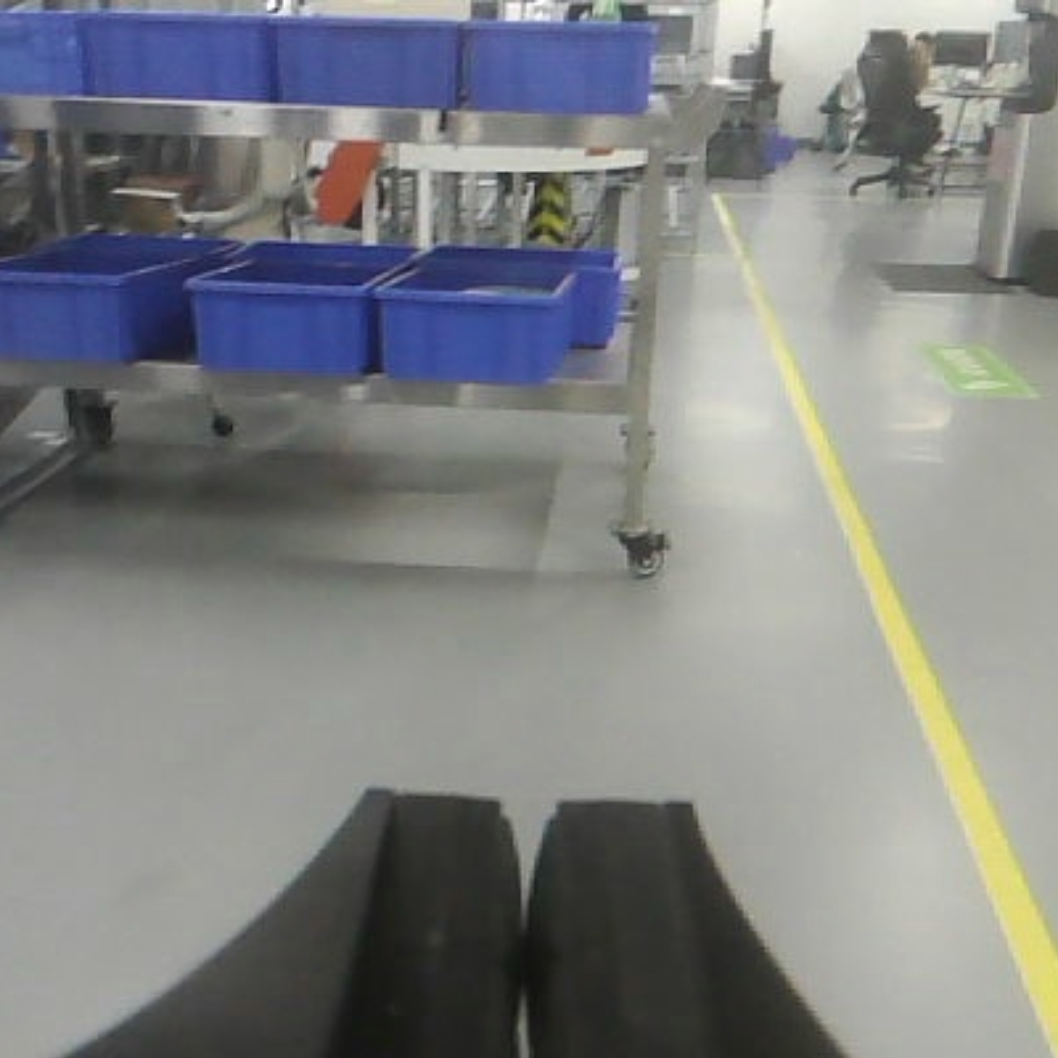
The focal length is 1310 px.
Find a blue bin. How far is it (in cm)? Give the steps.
Location: (540, 67)
Edges: (466, 67), (649, 67)
Apparent size = 649 - 466 = 183 px
Physical size ≈ 34.9 cm
Depth = focal length * physical size / apparent size = 1310 * 34.9 / 183 = 249.8 cm
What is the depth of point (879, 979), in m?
1.572
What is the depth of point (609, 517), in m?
3.061
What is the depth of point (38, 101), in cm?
264.8
